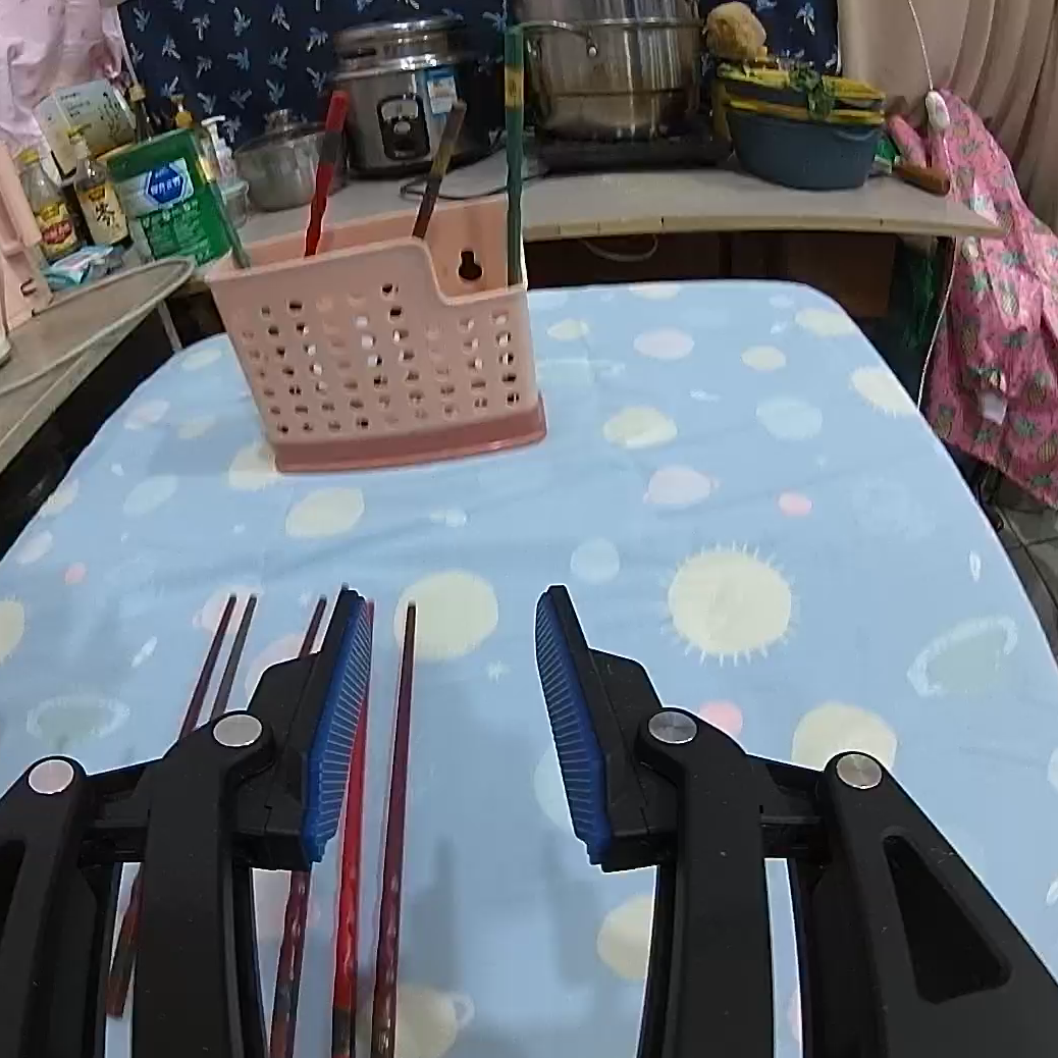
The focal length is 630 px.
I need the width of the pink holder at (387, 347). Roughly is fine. 18 cm
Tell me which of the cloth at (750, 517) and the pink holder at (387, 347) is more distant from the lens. The pink holder
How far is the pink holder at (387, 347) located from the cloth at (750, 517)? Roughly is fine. 23 cm
